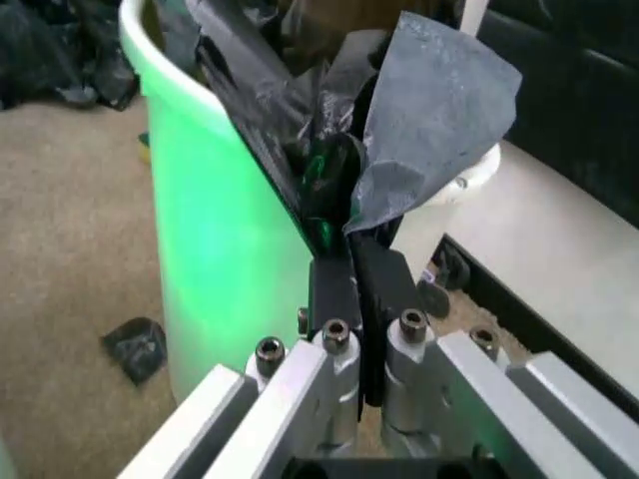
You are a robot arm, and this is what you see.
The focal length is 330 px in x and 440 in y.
Is distance camera to the surface at (x=58, y=87) smaller than 1 meter? Answer: yes
Could you estimate how far the surface at (x=366, y=120) is from the camera? Answer: ~0.12 meters
Estimate depth: the surface at (x=610, y=169). Answer: ~0.40 meters
Where along the depth axis is the surface at (x=138, y=118), counting from the camera? Answer: ~0.64 meters
Where along the depth axis is the surface at (x=211, y=330), counting from the camera? Answer: ~0.22 meters
What distance separates the surface at (x=276, y=162) from the camera? Answer: ~0.12 meters
Say the depth of the surface at (x=532, y=303). Answer: ~0.52 meters
